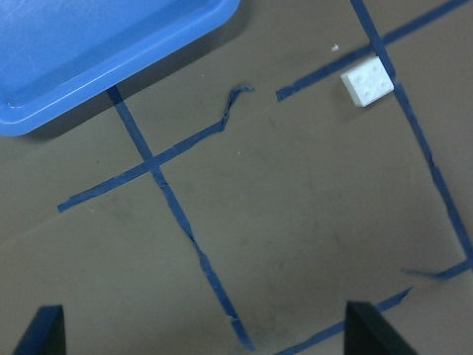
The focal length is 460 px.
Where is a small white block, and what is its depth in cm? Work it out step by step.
Pixel: (367, 81)
Edge pixels: (357, 64), (376, 99)
Apparent size = √((376 − 357)² + (99 − 64)²) = 40 px
Real size ≈ 3.5 cm
Depth = focal length × real size / apparent size = 460 × 3.5 / 40 = 40.2 cm
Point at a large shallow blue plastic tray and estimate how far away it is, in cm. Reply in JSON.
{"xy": [40, 7], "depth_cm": 42.3}
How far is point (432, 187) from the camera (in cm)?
44.4
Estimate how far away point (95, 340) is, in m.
0.465
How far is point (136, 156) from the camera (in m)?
0.441
